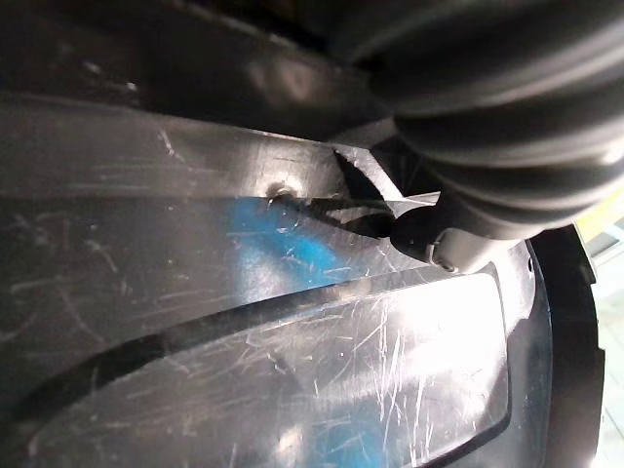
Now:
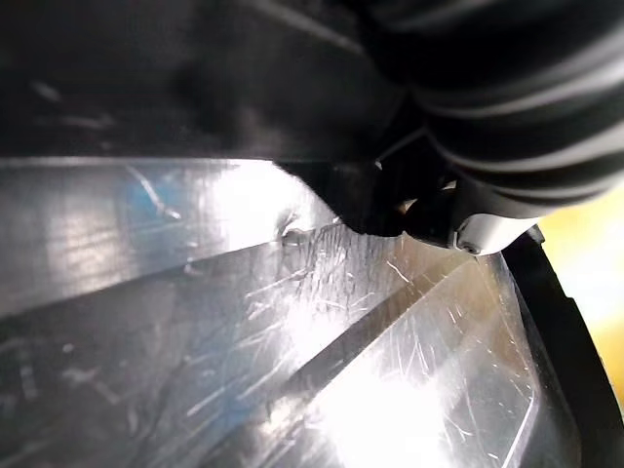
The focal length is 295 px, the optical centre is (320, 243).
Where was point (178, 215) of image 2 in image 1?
moved
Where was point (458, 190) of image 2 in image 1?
on the gripper
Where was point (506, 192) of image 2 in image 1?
on the gripper
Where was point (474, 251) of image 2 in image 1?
on the gripper
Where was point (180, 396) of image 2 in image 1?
moved
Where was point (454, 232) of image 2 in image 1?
on the gripper
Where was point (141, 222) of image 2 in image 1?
moved
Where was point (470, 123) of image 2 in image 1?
on the gripper
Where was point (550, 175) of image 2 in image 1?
on the gripper
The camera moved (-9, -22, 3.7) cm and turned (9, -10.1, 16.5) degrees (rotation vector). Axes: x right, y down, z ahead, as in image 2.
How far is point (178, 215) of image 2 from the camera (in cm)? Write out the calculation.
Match in image 1: it moved, so can't triangulate
Estimated depth ≈ 7.5 cm
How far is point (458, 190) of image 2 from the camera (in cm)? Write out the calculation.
Match in image 1: it moves with the camera, so can't triangulate
Estimated depth ≈ 9.3 cm
